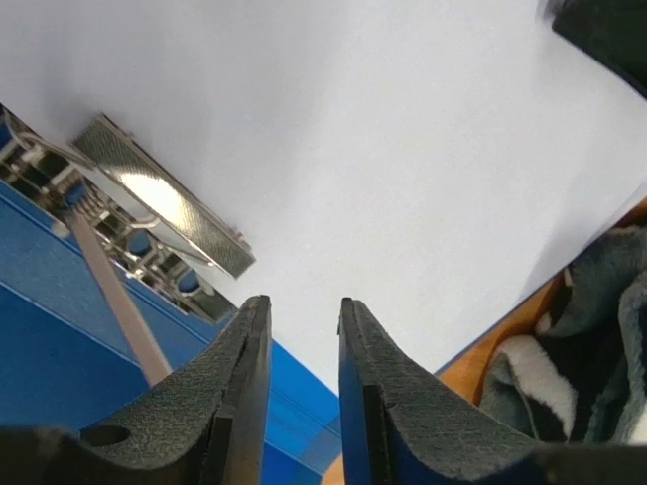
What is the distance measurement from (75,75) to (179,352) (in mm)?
96

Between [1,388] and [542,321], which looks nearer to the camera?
[1,388]

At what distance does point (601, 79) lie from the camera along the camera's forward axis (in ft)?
0.787

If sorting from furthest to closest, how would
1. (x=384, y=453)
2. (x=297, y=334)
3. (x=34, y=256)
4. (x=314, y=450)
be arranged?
(x=314, y=450)
(x=297, y=334)
(x=34, y=256)
(x=384, y=453)

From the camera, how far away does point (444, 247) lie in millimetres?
248

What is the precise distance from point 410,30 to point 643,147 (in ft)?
0.461

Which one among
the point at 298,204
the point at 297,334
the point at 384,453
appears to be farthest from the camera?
the point at 297,334

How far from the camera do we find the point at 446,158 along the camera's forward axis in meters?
0.223

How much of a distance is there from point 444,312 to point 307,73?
130mm

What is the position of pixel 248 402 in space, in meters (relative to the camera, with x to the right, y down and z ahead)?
(-0.011, 0.023, 0.094)

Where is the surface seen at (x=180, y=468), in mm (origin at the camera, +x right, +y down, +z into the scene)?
(-12, 19, 53)

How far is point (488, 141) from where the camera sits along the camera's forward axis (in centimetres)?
22.9

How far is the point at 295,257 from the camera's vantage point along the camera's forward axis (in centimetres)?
21.4

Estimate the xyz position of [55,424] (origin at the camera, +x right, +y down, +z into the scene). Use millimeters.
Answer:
(-85, 58, 202)

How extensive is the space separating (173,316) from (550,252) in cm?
16.6

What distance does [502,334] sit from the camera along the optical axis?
0.305m

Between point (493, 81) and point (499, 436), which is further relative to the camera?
point (493, 81)

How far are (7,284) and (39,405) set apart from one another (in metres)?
0.046

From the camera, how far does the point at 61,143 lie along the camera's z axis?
6.11 inches

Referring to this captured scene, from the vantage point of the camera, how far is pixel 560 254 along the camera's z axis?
284mm

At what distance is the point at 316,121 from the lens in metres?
0.189

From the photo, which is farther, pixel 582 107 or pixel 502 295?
pixel 502 295

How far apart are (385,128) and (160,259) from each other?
3.16 inches
